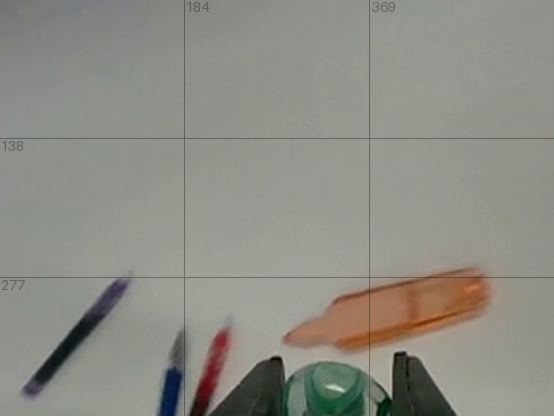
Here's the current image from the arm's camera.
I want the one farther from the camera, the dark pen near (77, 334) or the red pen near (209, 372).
The dark pen.
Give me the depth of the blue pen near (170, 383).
45cm.
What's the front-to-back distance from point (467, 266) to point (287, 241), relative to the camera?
8cm.
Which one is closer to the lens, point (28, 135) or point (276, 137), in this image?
Point (276, 137).
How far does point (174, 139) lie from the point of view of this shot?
52cm.
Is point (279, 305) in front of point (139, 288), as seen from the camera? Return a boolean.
True
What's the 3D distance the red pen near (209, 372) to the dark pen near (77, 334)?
13cm.
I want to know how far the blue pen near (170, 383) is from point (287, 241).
11cm.
